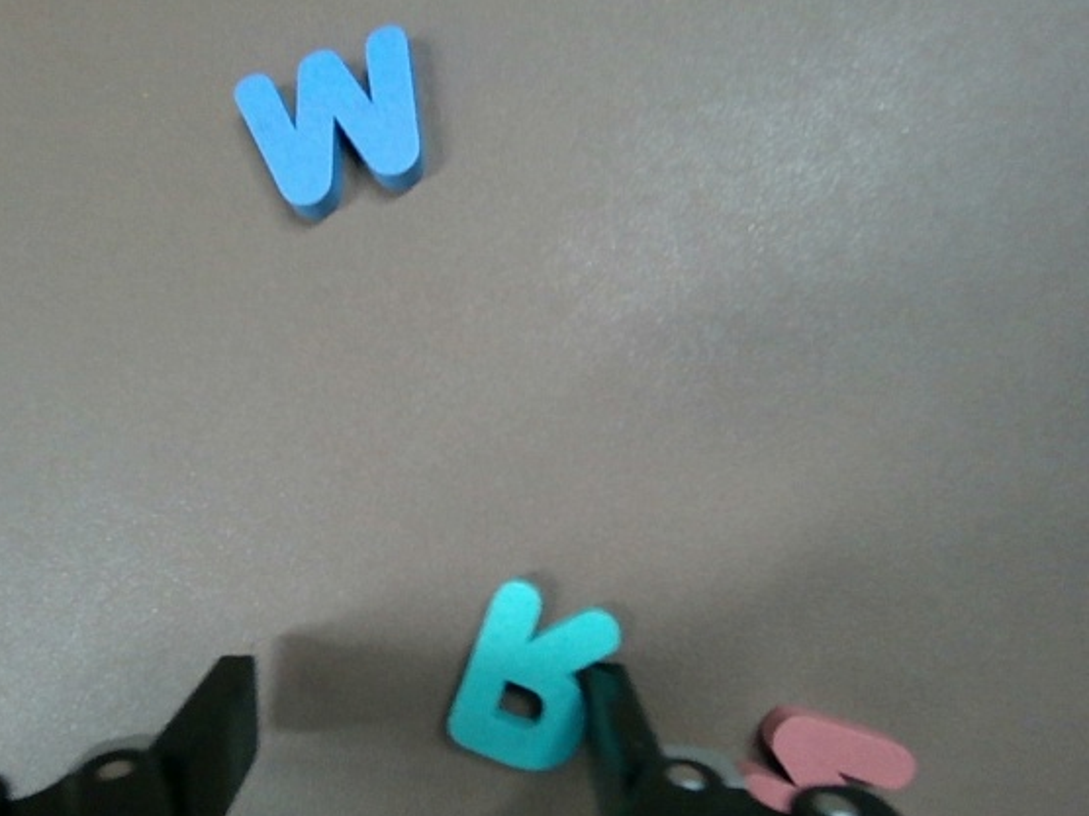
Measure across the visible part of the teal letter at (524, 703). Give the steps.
True span ≈ 2.9 cm
Edges: (502, 762), (554, 623)
Apparent span = √((554 − 502)² + (762 − 623)²) = 148 px
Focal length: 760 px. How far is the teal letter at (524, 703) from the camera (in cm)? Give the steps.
Distance = focal length × true span / apparent span = 760 × 2.9 / 148 = 14.9 cm
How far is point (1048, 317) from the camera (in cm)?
14.6
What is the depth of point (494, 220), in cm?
15.8
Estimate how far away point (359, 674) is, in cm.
15.6
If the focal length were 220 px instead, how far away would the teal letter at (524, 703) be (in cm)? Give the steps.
Distance = focal length × true span / apparent span = 220 × 2.9 / 148 = 4.3 cm
